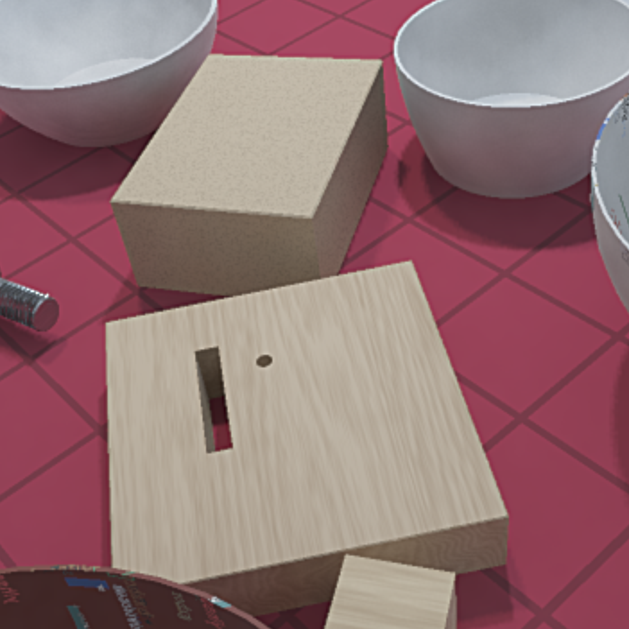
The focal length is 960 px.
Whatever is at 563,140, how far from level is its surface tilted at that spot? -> 78°
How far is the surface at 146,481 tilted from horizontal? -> 0°
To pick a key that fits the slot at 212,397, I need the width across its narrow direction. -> 0.009 m
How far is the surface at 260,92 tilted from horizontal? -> 0°
